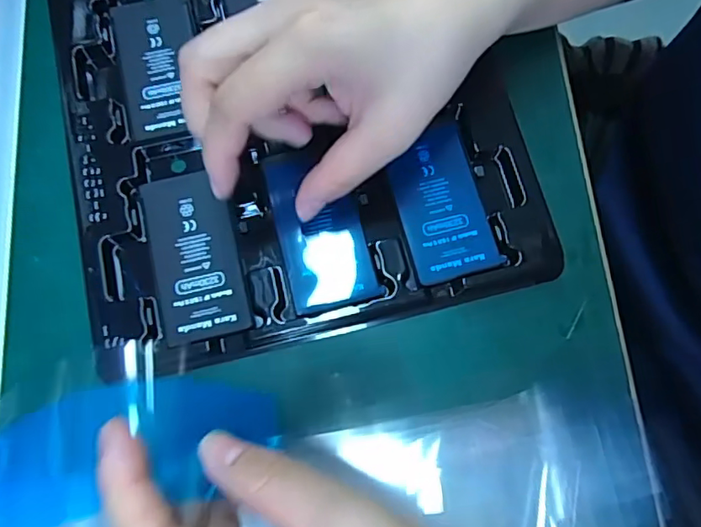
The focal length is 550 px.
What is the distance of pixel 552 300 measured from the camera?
272 mm

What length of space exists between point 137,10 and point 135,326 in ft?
0.582

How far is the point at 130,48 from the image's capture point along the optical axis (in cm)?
29.9

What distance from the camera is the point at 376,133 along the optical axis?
22.8cm

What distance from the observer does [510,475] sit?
10.12 inches

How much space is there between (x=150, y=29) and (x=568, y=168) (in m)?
0.241

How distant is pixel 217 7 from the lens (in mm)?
304

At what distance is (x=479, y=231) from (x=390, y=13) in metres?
0.113

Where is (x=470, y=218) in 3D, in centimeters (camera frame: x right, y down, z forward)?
(6.0, -2.3, 27.5)

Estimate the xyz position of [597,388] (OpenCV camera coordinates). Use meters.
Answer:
(0.119, 0.060, 0.263)

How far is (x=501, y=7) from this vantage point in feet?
0.773

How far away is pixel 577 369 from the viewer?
0.265 metres

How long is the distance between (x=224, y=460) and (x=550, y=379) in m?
0.162

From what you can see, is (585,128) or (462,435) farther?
(585,128)

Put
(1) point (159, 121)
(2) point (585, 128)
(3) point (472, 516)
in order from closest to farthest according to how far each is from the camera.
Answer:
(3) point (472, 516)
(1) point (159, 121)
(2) point (585, 128)

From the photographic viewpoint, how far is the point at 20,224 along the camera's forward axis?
279 millimetres

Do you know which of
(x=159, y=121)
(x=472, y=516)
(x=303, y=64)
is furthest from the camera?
(x=159, y=121)

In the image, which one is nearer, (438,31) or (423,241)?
(438,31)

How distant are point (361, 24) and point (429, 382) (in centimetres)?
16.2

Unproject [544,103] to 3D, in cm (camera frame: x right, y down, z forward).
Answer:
(10.6, -8.7, 29.8)

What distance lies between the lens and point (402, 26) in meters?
0.213

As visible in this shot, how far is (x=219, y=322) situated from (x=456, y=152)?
0.148 meters

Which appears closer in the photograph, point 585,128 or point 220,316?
point 220,316
